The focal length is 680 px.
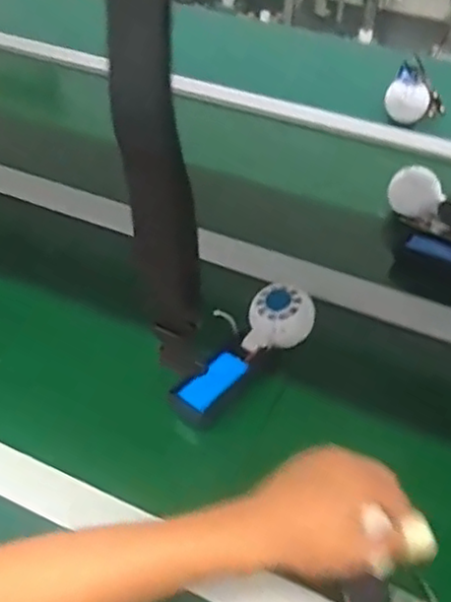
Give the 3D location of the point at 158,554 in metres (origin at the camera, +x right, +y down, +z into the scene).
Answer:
(-0.044, 0.168, 0.463)

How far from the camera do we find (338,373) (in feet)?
2.84

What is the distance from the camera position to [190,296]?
34.8cm

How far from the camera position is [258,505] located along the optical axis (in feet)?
1.60

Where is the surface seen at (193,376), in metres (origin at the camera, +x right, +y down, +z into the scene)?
(-0.029, 0.070, 0.639)

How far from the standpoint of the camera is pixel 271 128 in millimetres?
834

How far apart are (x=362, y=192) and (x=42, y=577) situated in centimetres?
60.5

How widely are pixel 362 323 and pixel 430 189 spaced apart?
0.614 ft

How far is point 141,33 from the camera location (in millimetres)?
243

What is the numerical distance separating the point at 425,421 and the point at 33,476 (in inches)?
22.18

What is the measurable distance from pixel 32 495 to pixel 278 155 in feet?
1.94

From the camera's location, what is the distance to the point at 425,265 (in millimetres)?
785

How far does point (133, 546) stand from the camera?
0.46m

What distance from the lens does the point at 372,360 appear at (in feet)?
2.82

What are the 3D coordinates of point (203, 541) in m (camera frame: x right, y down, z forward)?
(-0.014, 0.165, 0.475)

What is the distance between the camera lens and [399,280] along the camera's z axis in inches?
31.89

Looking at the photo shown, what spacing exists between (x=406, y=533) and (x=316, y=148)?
20.58 inches

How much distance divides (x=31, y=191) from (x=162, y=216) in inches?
34.51
